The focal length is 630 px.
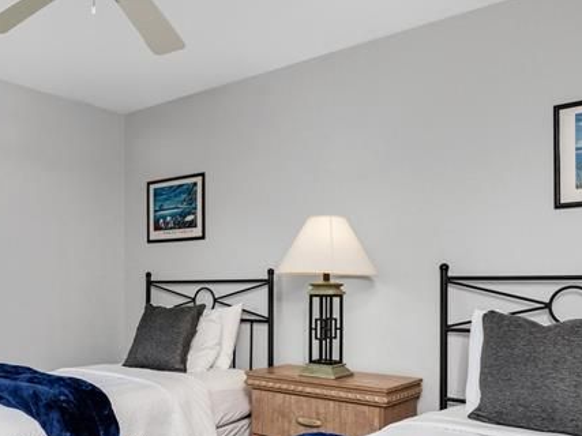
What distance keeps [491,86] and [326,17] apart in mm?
858

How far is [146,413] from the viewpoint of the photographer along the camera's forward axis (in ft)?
9.53

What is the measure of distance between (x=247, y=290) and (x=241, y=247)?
29 centimetres

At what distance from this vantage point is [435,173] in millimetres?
3405

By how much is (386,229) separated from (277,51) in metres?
1.19

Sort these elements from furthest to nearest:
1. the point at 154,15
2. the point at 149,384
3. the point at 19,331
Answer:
the point at 19,331, the point at 149,384, the point at 154,15

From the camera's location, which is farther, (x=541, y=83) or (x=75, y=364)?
(x=75, y=364)

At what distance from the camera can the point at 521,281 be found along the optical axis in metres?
3.10

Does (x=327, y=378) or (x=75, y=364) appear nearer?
(x=327, y=378)

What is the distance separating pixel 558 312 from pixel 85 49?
275 centimetres

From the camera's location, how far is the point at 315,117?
3853 mm

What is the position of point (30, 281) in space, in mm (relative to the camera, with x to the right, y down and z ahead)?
(-1739, 420, 3946)

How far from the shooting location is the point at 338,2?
316 centimetres

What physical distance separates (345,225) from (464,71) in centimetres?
93

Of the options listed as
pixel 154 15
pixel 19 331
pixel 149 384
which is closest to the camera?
pixel 154 15

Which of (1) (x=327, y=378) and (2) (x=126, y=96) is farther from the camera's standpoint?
(2) (x=126, y=96)

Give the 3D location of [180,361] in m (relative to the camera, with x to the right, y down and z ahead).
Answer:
(-0.65, 0.85, 3.57)

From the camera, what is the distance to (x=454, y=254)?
10.8 ft

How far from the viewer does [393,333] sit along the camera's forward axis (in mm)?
3436

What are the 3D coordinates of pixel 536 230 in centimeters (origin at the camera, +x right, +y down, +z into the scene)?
(108, 8, 309)

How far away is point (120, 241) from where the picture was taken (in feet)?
15.4

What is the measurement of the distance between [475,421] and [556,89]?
1557 millimetres

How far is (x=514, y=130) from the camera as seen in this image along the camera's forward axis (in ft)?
10.5
